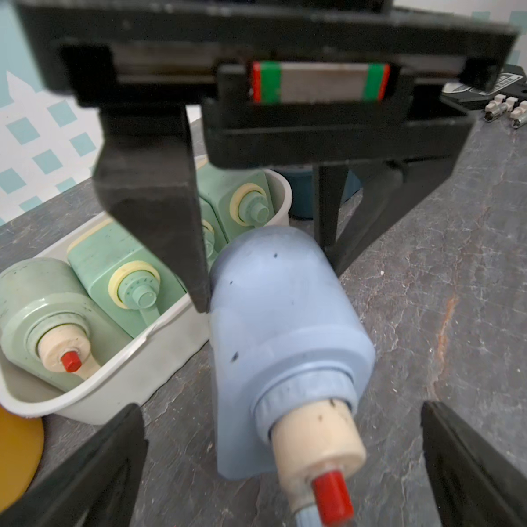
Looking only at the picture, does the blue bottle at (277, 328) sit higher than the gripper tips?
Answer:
yes
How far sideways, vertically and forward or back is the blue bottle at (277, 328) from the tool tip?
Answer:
left 0 mm, up 32 mm, forward 5 mm
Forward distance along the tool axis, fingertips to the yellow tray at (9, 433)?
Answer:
approximately 54 mm
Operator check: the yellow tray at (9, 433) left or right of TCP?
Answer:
left
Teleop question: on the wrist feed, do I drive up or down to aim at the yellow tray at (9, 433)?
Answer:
down
